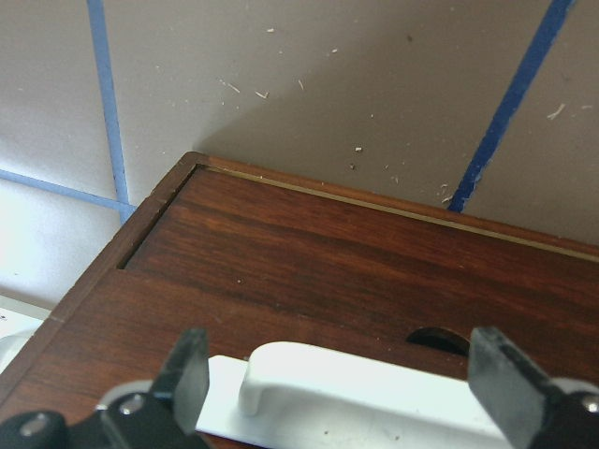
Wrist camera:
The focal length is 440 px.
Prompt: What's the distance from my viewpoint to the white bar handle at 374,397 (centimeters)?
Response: That's 18.7 centimeters.

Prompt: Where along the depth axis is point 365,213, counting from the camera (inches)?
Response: Roughly 10.7 inches from the viewpoint.

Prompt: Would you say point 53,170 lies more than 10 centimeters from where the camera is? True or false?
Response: True

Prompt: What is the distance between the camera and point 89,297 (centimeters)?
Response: It's roughly 20.1 centimeters from the lens.

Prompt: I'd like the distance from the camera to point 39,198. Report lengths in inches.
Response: It's about 14.4 inches away.

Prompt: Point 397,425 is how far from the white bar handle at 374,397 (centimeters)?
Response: About 2.0 centimeters, straight-line.

